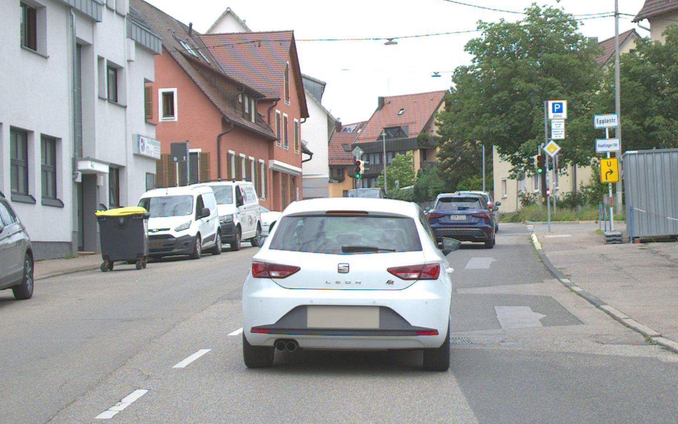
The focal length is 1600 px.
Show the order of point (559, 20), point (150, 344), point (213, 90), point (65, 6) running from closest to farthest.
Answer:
point (150, 344) < point (65, 6) < point (213, 90) < point (559, 20)

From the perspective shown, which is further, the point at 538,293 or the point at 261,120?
the point at 261,120

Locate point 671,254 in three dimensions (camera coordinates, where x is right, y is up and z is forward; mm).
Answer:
(6955, -885, 33267)

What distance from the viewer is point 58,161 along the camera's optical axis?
41.4m

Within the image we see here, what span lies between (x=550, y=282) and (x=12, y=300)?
8628mm

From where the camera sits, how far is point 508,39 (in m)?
79.7

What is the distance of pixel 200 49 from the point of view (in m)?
68.9

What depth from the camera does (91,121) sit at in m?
43.1

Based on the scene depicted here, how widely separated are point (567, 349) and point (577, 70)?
215ft

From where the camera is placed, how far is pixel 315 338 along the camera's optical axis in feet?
40.5

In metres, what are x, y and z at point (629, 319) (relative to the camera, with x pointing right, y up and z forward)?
(3.45, -1.26, 18.92)

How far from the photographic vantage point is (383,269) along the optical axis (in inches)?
488

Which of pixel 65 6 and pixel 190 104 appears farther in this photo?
pixel 190 104

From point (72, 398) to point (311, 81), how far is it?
224 feet

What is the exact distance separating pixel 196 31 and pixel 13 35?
3612 centimetres

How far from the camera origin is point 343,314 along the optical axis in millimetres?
12323

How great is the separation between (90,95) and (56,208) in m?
4.14

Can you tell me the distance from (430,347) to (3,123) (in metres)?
26.5

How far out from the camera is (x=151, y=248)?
34.1 meters

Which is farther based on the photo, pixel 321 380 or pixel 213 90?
pixel 213 90

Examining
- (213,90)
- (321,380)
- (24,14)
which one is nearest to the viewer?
(321,380)

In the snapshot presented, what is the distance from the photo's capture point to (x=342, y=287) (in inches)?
488

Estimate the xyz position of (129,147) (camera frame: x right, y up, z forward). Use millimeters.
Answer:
(-6209, 1898, 47710)
